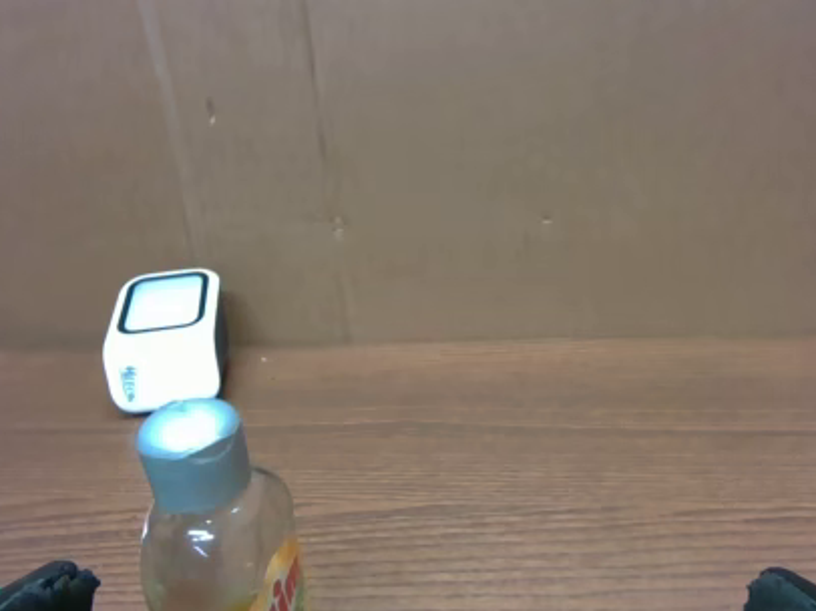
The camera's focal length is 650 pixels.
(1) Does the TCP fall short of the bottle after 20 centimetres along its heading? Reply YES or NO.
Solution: NO
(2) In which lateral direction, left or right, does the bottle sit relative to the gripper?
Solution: left
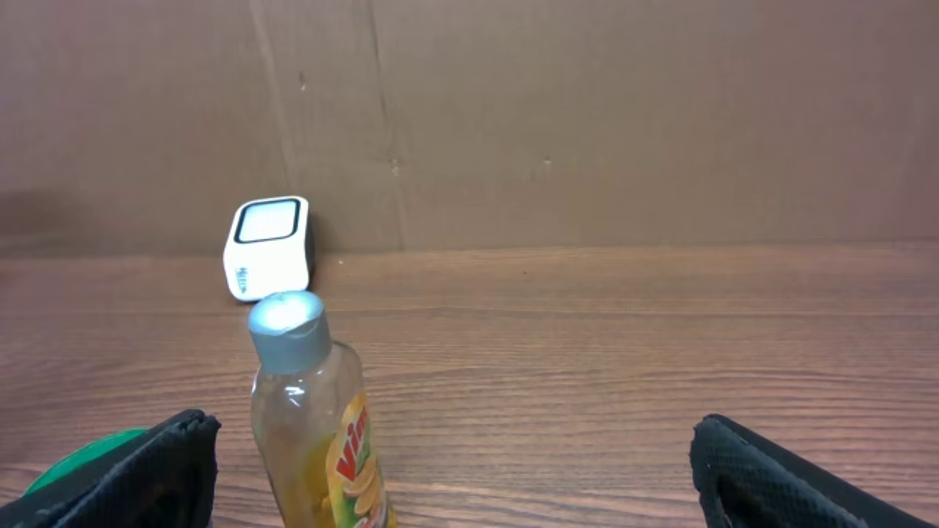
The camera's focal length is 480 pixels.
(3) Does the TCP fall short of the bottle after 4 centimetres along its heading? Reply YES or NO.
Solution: YES
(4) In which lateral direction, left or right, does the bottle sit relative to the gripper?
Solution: left
